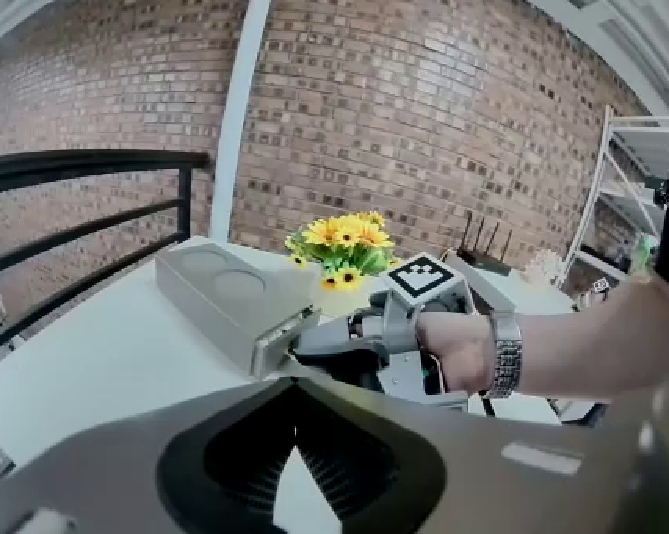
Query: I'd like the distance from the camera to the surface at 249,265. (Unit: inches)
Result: 14.4 in.
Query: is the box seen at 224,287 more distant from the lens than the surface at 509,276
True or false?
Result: False.
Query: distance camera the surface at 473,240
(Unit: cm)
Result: 125.1 cm.
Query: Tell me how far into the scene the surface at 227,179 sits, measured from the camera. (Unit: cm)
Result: 98.3 cm.
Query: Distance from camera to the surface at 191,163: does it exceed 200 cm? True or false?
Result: False.
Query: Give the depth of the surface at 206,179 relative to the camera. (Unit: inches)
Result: 43.7 in.
